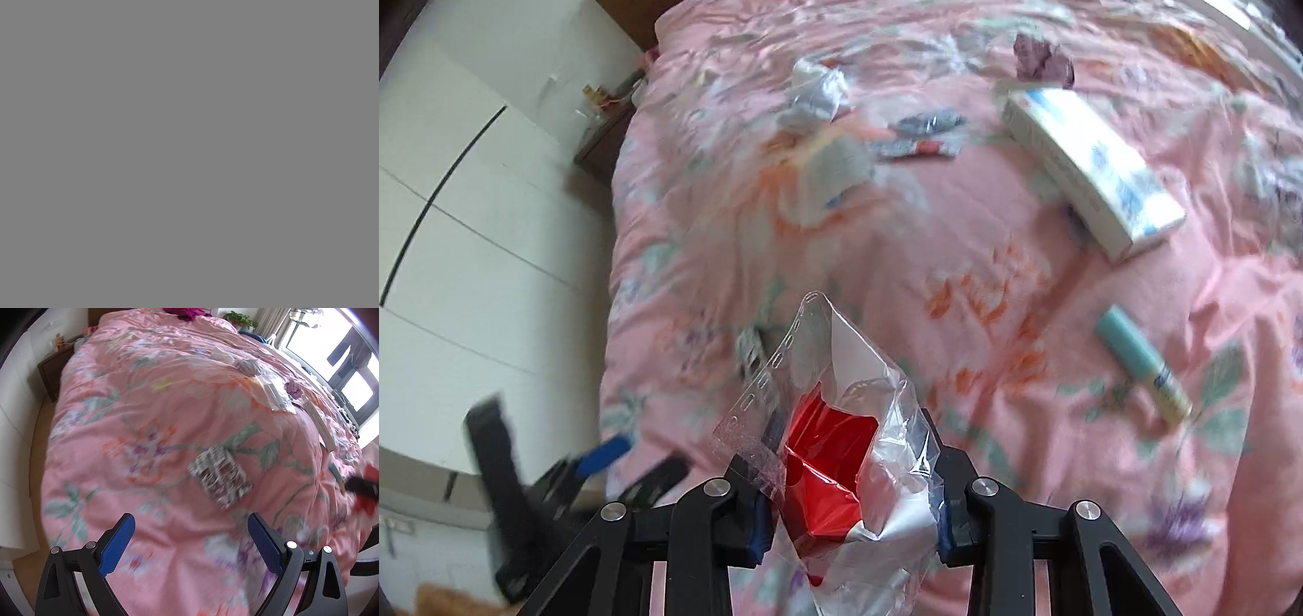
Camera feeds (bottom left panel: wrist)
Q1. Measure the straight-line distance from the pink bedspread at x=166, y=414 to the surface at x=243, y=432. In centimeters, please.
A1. 12.0 centimeters

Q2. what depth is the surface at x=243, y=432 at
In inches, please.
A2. 7.2 inches

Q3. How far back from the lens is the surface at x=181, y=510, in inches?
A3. 7.2 inches

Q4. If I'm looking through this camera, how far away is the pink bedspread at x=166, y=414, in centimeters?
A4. 21.2 centimeters

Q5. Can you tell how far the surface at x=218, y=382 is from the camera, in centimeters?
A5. 19.2 centimeters

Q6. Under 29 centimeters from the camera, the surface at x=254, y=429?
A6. yep

